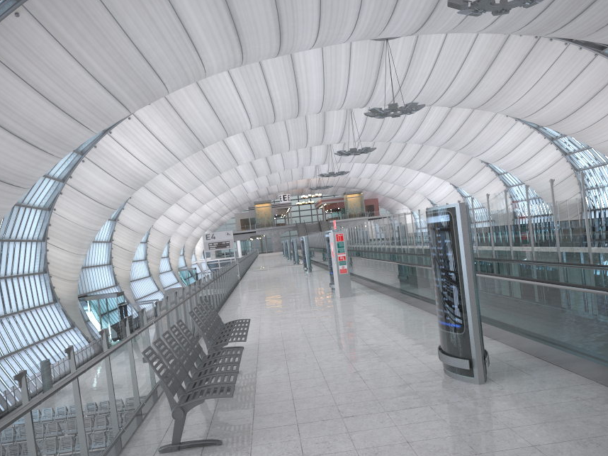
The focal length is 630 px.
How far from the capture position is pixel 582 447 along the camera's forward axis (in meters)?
4.36

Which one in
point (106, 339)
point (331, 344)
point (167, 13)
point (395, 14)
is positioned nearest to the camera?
point (106, 339)

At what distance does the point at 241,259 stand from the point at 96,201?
13.6 metres

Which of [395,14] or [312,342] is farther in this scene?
[395,14]

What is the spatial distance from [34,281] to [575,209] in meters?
40.2

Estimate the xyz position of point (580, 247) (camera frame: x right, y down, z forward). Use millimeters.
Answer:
(4123, 286, 9268)

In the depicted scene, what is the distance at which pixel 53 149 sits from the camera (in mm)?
29567

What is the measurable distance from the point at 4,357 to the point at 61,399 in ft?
111

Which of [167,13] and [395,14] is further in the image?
[395,14]

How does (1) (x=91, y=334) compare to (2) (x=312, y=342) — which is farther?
(1) (x=91, y=334)

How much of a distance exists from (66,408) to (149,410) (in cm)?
233

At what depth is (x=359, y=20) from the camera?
30.3 meters

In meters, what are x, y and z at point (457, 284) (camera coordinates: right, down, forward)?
(1.61, 0.59, 6.52)

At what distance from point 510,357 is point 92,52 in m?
23.0

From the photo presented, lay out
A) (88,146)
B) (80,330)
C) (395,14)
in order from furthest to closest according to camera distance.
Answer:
(80,330), (88,146), (395,14)

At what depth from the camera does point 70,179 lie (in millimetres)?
42935

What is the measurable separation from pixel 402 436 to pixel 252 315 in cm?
1050

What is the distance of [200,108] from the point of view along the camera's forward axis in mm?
43739

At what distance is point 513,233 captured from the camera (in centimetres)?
1174

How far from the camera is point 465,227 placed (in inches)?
252

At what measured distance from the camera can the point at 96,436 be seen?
5300 millimetres

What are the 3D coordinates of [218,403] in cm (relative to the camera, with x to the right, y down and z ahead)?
(-94, 193, 691)

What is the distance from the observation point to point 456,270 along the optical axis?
6.52m
